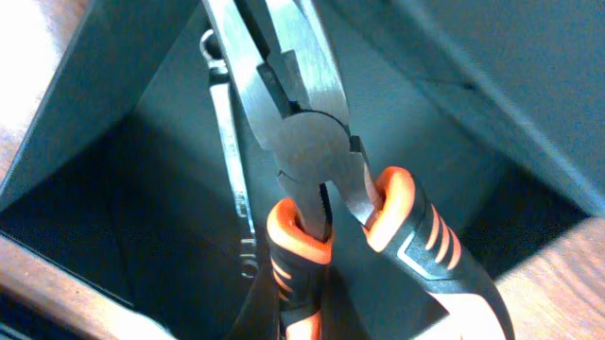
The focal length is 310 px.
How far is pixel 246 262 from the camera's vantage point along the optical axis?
225mm

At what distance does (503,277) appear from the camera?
135 millimetres

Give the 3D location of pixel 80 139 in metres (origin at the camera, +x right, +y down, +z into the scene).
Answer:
(-0.117, -0.016, 0.163)

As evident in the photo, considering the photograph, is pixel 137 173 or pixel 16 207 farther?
pixel 137 173

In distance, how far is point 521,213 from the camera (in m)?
0.148

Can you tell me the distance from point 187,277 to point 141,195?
68 mm

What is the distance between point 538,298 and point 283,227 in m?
0.253

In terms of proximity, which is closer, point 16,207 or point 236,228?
point 16,207

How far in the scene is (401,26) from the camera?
0.114m

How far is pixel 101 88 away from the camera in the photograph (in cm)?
14.4

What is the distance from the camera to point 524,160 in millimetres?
133

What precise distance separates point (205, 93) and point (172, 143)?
0.138ft

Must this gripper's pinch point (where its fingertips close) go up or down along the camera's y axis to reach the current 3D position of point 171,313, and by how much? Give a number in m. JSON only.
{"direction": "down", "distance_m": 0.045}

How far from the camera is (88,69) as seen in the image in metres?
0.125

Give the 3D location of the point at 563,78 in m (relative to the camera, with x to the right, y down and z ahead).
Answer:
(0.095, -0.032, 0.109)

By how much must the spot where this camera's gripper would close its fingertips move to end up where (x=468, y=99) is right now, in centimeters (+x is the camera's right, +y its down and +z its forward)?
(6.9, -6.3, 3.0)

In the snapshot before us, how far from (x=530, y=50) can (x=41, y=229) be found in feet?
0.735

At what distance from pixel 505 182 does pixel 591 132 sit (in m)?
0.064

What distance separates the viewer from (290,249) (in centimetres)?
8.0

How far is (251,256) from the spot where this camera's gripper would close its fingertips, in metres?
0.137

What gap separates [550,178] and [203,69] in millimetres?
183

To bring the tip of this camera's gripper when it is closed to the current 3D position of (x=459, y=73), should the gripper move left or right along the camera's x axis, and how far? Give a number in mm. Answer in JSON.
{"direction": "right", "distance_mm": 57}

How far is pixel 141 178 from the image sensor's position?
21.4cm

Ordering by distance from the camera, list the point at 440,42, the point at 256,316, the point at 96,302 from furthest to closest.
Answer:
the point at 96,302
the point at 440,42
the point at 256,316

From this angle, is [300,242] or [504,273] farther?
[504,273]

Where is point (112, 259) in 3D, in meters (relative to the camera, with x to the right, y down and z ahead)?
(-0.102, 0.049, 0.166)

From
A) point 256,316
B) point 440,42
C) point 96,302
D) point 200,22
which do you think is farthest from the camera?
point 96,302
